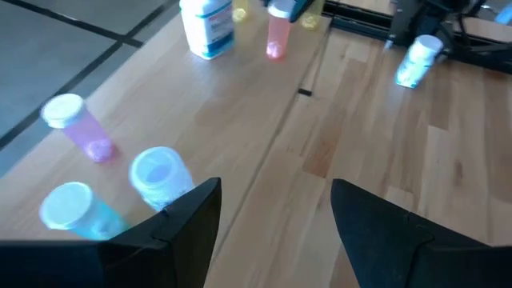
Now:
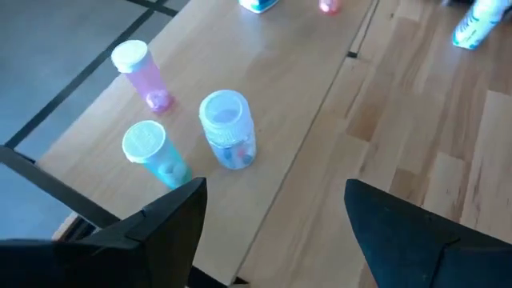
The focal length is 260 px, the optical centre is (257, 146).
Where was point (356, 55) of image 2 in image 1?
[310, 93]
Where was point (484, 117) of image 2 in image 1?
[427, 150]
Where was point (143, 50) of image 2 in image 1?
[78, 105]
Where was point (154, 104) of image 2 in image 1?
[96, 155]
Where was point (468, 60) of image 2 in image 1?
[410, 97]
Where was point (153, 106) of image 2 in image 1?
[94, 157]
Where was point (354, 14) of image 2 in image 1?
[299, 61]
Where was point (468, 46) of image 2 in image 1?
[409, 85]
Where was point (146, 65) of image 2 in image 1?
[83, 118]
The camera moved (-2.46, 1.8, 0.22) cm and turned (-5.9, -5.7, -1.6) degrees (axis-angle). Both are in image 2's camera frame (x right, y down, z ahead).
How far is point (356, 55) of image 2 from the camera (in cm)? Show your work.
In image 1: (310, 93)
Lens distortion: small
With the camera's turn undone = (310, 93) rotated by (5.9, 5.7, 1.6) degrees = (341, 65)
Disparity in x = 341 - 356 = -15 px
Pixels from centre = 341 - 257 = 84 px
Depth = (focal length * move right - pixels from centre * move ahead) / disparity = (260 * (-2.46) - 84 * 0.22) / (-15) = (-639.6 - 18.48) / (-15) = -658.08 / (-15) = 43.9 cm
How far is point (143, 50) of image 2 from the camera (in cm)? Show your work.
In image 1: (78, 105)
Lens distortion: small
With the camera's turn undone = (78, 105) rotated by (5.9, 5.7, 1.6) degrees = (112, 76)
Disparity in x = 112 - 143 = -31 px
Pixels from centre = 112 - 257 = -145 px
Depth = (focal length * move right - pixels from centre * move ahead) / disparity = (260 * (-2.46) - (-145) * 0.22) / (-31) = (-639.6 - (-31.9)) / (-31) = -607.7 / (-31) = 19.6 cm
